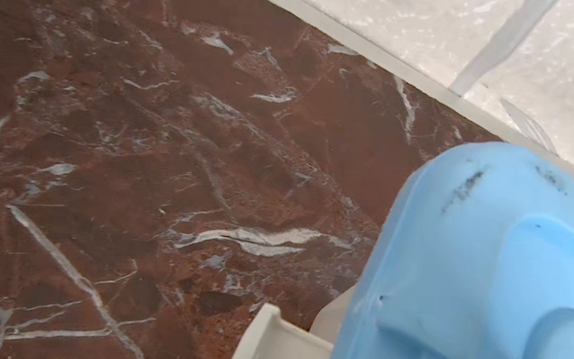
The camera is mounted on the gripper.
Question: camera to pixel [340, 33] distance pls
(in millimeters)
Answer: 370

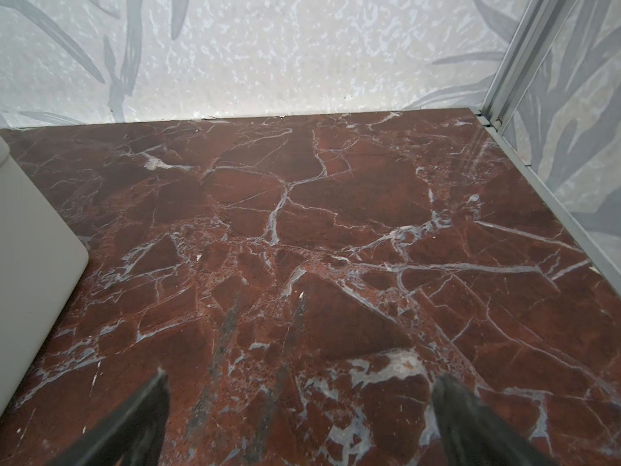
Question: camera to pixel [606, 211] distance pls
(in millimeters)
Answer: 297

